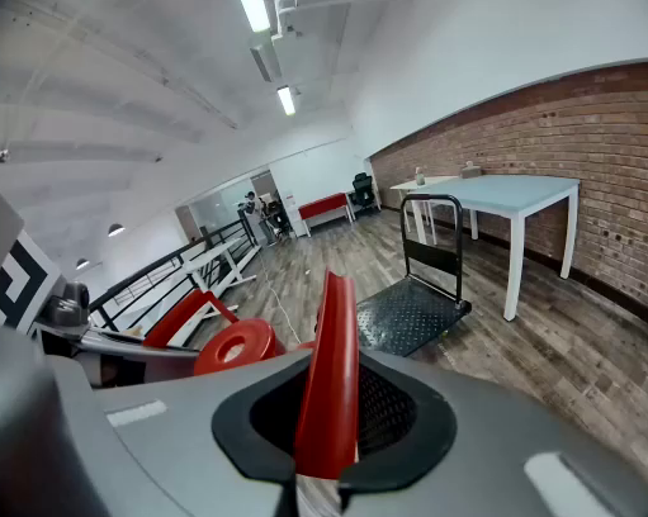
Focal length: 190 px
distance from camera to the surface at (270, 176)? Report lengths in cm. Round it.
Answer: Roughly 508 centimetres.
i need the depth for the surface at (351, 124)
Report lengths in cm. Round it.
Answer: Roughly 424 centimetres.
what depth is the surface at (165, 226) at
Report lengths in cm. Round it.
Answer: Roughly 473 centimetres.
Quick one: depth of the surface at (273, 284)? Report lengths in cm. Round it.
Answer: Roughly 263 centimetres.
Now determine: the surface at (274, 171) or the surface at (318, 93), which is farther from the camera?
Answer: The surface at (274, 171).
distance camera the surface at (373, 117)
Report lengths in cm. Round it.
Answer: Roughly 296 centimetres.
Roughly how far is the surface at (273, 284) from the surface at (351, 124) in the actual scene? Report lengths in cm. Round it.
Answer: Roughly 436 centimetres.
